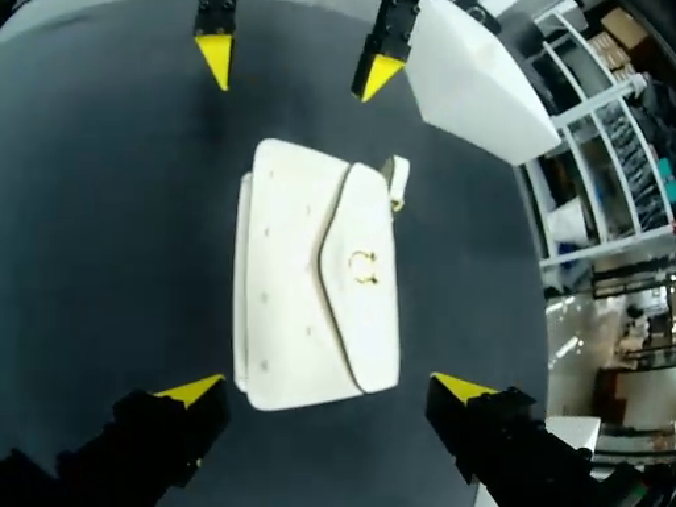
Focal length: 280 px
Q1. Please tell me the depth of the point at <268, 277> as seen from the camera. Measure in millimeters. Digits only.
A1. 183

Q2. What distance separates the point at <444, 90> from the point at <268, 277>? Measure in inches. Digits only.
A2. 14.9

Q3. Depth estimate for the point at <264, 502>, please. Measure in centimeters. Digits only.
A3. 17.6

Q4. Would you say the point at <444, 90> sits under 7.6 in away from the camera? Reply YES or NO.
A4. NO

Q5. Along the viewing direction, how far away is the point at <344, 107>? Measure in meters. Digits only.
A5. 0.334

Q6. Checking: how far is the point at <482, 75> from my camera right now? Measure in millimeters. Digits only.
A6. 298

